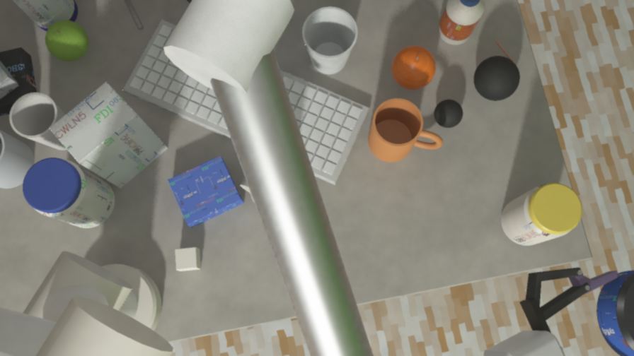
200 centimetres: is the box at [108, 136] farther than that from the camera?
no
What's the camera depth reading for pixel [230, 222]? Don't use digits.
ninety centimetres
Distance between the cup at [36, 119] and the ball at [497, 78] please
Don't use digits.
sixty-seven centimetres
